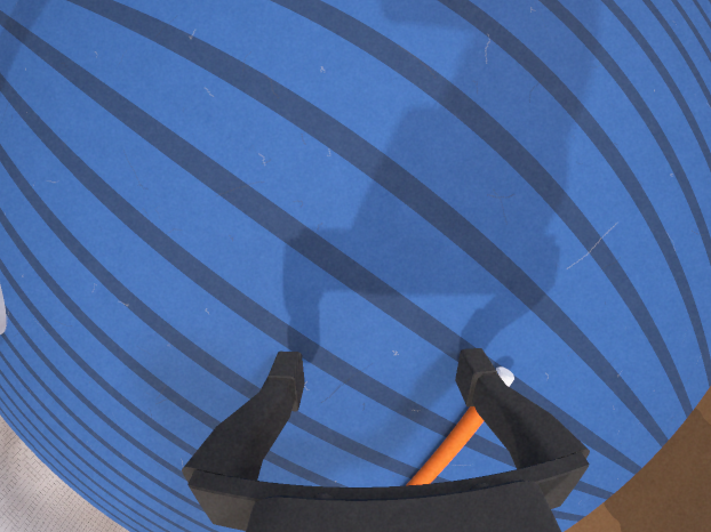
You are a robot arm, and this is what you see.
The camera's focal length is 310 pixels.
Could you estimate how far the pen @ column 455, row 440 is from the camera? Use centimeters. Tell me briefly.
Looks like 13.3 cm.

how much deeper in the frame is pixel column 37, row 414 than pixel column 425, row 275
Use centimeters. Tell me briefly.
That's about 4.7 cm.

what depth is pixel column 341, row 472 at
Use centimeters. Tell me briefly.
The camera is 15.3 cm from pixel column 341, row 472.

